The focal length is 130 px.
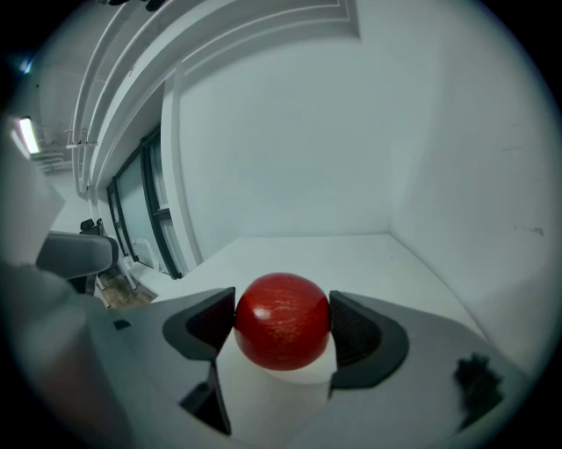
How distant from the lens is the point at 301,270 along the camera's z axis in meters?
0.295

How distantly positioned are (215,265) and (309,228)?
0.339 meters

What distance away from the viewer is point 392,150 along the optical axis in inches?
13.15

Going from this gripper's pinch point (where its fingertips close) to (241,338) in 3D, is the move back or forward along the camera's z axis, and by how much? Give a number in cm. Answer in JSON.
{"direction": "back", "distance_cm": 2.3}

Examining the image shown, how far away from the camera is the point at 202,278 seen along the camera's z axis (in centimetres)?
29.1

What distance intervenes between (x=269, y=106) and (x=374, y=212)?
54.2 cm

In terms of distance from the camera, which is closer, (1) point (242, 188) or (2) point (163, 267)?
(1) point (242, 188)

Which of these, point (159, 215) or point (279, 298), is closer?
point (279, 298)

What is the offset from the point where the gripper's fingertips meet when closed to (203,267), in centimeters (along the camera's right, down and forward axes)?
(-22.3, 7.2, 23.6)

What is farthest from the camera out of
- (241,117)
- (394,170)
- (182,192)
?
(182,192)

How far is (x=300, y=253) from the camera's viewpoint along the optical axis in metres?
0.371

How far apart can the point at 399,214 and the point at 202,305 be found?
0.538 metres

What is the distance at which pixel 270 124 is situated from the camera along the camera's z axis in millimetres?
413

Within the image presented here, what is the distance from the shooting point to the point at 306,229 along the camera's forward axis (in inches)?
19.29

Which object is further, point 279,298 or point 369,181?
point 369,181

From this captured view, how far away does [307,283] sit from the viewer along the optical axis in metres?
0.100

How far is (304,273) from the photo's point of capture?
282mm

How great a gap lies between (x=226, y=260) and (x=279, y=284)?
333 millimetres

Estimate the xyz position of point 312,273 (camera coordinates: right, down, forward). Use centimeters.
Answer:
(6.5, 10.9, 28.0)

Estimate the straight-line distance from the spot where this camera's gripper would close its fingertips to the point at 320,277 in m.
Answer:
0.186

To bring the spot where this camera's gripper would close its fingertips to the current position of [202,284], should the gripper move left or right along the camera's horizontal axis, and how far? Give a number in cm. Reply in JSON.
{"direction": "left", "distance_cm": 18.1}

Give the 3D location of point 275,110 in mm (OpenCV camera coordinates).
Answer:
(-27, -413, 393)

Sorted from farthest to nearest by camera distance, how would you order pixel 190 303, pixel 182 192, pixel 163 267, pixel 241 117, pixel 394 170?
pixel 163 267
pixel 182 192
pixel 241 117
pixel 394 170
pixel 190 303

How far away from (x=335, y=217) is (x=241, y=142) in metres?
0.455

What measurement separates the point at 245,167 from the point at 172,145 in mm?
465

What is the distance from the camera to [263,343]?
0.074m

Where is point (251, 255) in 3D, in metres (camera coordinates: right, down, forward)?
(-0.095, 0.097, 0.396)
